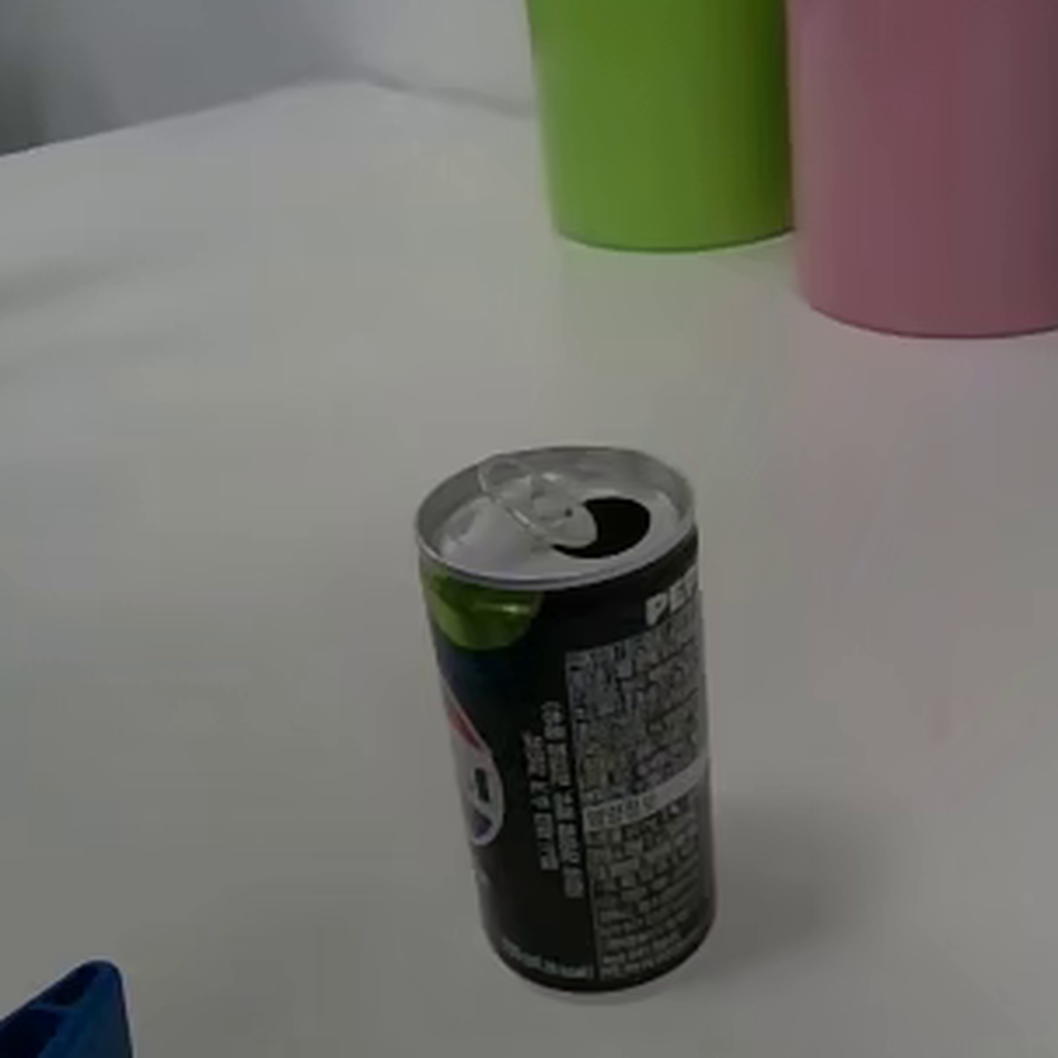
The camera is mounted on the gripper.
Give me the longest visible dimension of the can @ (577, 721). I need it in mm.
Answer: I'd guess 113 millimeters.
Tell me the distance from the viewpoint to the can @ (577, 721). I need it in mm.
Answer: That's 249 millimeters.
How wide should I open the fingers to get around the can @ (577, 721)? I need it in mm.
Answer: Probably around 51 millimeters.
